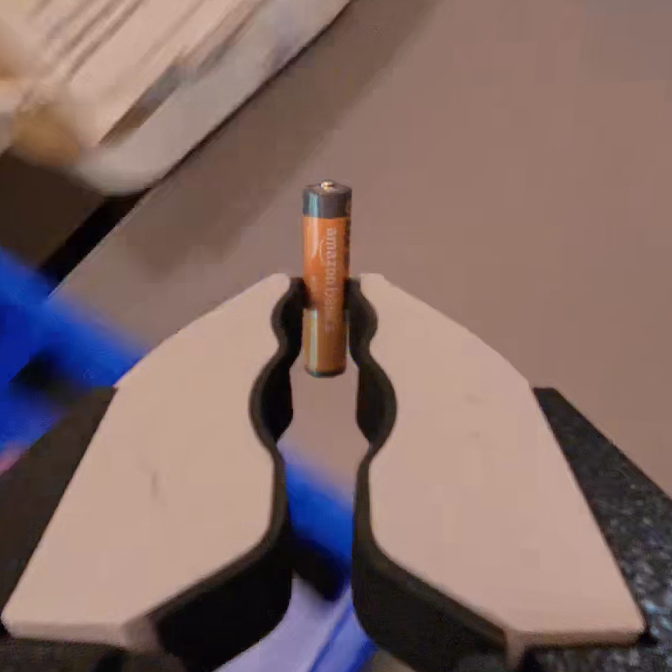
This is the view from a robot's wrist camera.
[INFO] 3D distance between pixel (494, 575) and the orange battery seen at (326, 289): 7.5 cm
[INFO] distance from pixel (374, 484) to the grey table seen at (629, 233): 32.9 cm
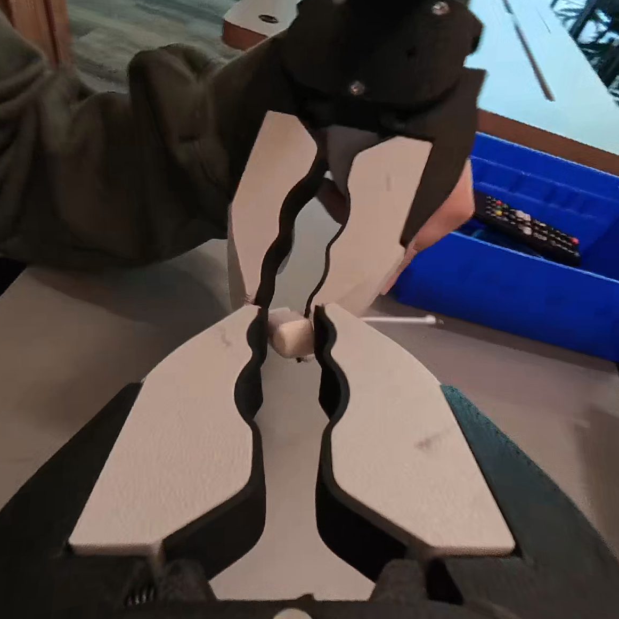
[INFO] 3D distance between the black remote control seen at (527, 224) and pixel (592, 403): 22.6 cm
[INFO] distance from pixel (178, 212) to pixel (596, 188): 49.8 cm
